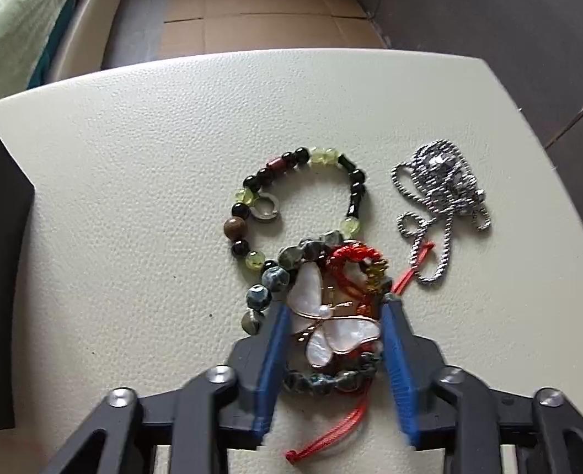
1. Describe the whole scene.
Several pieces of jewelry lie on a pale, textured surface, including beaded loops, a red cord, a white butterfly-shaped ornament and a silver chain off to the right. Two blue-tipped gripper fingers reach in from the bottom, on either side of the butterfly. A dark object sits at the left edge, and a brown floor area shows beyond the surface.
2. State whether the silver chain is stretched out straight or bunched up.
Bunched up in a loose pile
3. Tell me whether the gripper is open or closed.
Open
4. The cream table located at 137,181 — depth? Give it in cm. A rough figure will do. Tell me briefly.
Estimated at 14 centimetres.
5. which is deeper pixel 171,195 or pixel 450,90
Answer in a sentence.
My answer is pixel 450,90.
